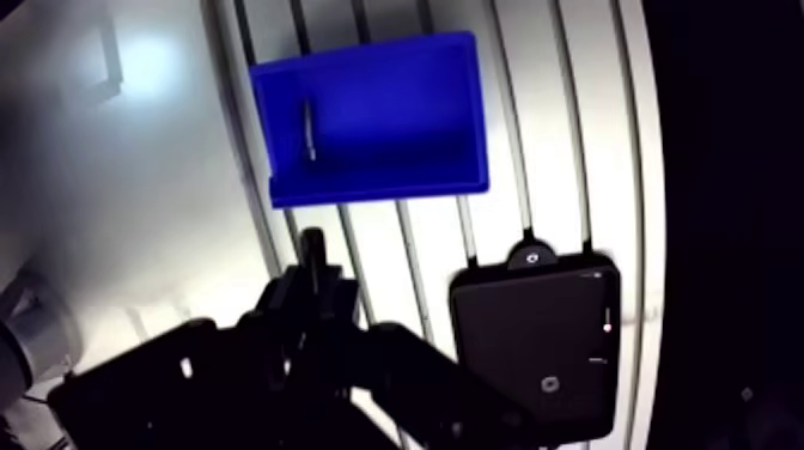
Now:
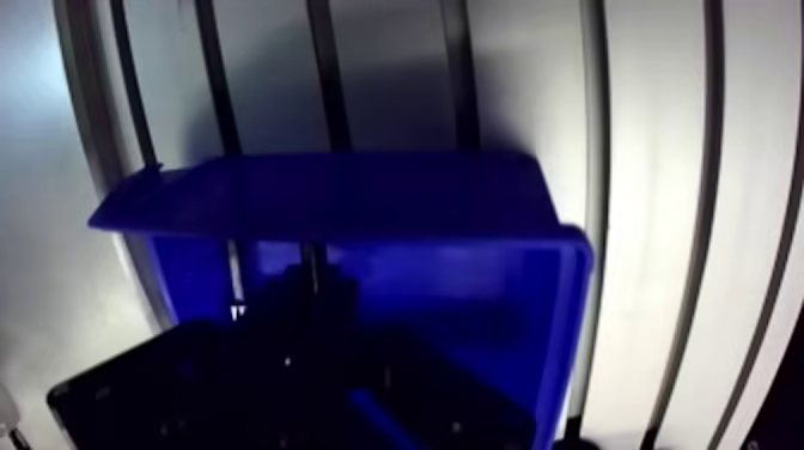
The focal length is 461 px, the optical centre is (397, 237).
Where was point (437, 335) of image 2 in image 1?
[427, 154]
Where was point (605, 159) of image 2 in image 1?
[503, 45]
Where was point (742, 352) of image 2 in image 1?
[628, 159]
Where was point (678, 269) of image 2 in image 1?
[560, 100]
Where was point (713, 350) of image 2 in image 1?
[605, 157]
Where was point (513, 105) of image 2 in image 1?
[451, 23]
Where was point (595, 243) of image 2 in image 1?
[507, 91]
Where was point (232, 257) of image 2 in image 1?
[307, 120]
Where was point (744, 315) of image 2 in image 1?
[618, 130]
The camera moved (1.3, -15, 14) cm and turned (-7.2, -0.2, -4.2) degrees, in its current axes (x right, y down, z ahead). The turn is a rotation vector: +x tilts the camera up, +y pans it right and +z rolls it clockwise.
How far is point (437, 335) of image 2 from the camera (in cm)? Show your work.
In image 1: (427, 154)
Lens distortion: small
With the camera's turn undone = (427, 154) rotated by (7.2, 0.2, 4.2) degrees = (438, 95)
Parallax in y = 95 − 335 = -240 px
Pixels from centre = 95 − 237 = -142 px
Depth = (focal length × move down − pixels from centre × move ahead) ÷ parallax = (461 × (-15) − (-142) × 14) ÷ (-240) = (-6915 − (-1988)) ÷ (-240) = -4927 ÷ (-240) = 20.5 cm
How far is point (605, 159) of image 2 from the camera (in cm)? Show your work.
In image 1: (503, 45)
Lens distortion: too large to triangulate
Depth by eye ≈ 16.3 cm
